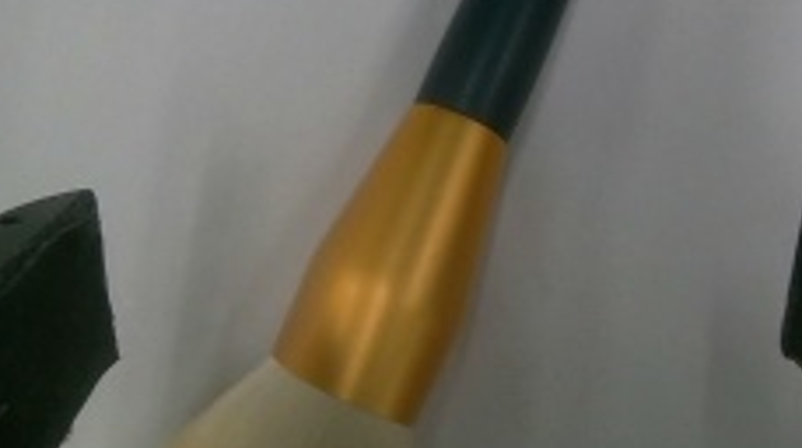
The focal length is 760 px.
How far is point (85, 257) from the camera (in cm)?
8.6
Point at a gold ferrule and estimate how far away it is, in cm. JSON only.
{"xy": [365, 341], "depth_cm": 10.7}
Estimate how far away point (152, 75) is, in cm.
13.5
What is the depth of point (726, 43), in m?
0.14
